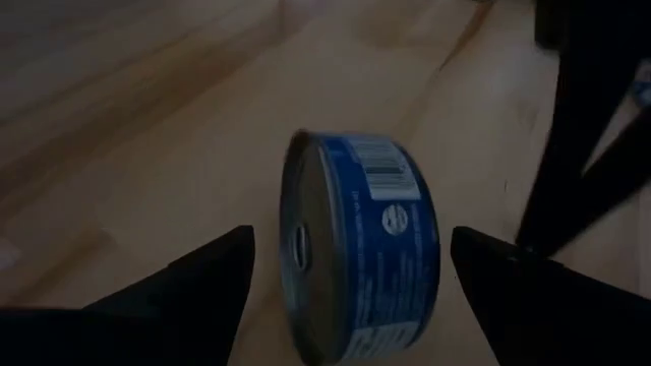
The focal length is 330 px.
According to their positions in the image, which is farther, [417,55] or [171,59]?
[417,55]

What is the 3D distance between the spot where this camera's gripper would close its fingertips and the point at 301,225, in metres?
0.022

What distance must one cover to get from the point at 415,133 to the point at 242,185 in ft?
0.421

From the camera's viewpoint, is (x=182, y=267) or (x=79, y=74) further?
(x=79, y=74)

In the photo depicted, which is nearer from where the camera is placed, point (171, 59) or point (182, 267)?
point (182, 267)

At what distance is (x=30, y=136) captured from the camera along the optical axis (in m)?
0.171

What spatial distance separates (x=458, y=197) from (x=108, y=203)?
200 millimetres

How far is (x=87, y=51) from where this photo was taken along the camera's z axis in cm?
21.1

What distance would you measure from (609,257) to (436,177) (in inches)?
4.90

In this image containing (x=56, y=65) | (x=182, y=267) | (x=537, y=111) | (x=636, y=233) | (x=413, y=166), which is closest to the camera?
(x=182, y=267)

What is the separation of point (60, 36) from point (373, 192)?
24.4 cm

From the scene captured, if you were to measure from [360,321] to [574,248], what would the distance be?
0.194m

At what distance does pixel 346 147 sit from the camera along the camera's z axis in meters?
0.101

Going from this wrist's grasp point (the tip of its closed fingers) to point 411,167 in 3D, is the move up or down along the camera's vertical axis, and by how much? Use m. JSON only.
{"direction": "up", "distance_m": 0.025}

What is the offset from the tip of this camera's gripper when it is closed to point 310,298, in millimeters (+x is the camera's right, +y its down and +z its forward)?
(-16, 19, 2)

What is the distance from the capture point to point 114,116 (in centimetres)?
18.9

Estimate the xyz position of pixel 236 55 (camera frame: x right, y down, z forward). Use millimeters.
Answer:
(-67, -96, 240)

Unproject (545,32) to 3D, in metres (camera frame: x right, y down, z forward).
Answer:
(0.071, -0.050, 0.106)

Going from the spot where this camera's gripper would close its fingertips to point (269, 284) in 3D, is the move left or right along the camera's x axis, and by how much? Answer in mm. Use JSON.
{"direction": "left", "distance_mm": 38}

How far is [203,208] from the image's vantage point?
0.559 feet

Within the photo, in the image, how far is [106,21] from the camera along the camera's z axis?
0.229 metres

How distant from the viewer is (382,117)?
23.8cm

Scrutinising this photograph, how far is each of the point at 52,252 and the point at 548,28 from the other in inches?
8.32

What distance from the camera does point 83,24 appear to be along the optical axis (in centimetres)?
22.3

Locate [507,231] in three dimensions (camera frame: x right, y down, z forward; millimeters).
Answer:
(114, 29, 207)

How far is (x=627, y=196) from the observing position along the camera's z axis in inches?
3.48

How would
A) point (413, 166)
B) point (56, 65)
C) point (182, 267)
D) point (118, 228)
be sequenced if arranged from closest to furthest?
1. point (182, 267)
2. point (413, 166)
3. point (118, 228)
4. point (56, 65)
